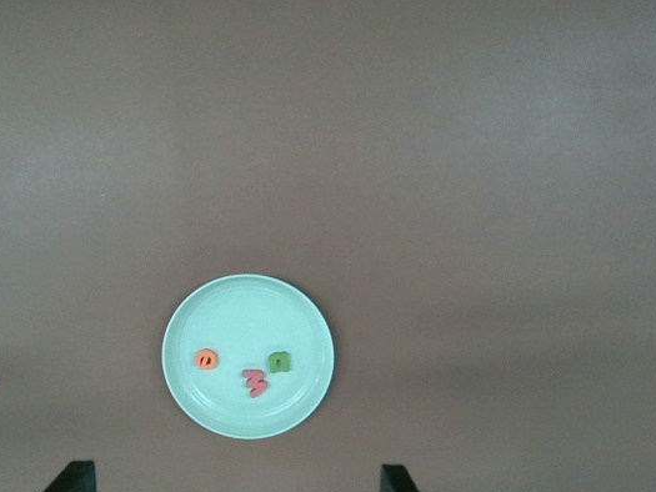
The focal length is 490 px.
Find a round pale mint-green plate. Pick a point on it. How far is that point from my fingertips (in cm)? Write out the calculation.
Where the fingertips would meet: pixel (242, 475), depth ≈ 16.4 cm
Round pale mint-green plate: pixel (244, 316), depth ≈ 56.9 cm
Forward = object depth - fingertip depth = 56.9 - 16.4 = 40.5 cm
Right of the fingertips ≈ -2.4 cm
Down from the fingertips ≈ -3.9 cm
Total distance = √(forward² + right² + down²) = √(40.5² + (-2.4)² + (-3.9)²) = 40.8 cm
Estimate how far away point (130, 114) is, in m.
0.536
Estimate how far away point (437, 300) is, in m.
0.564
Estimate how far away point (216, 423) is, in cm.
58.2
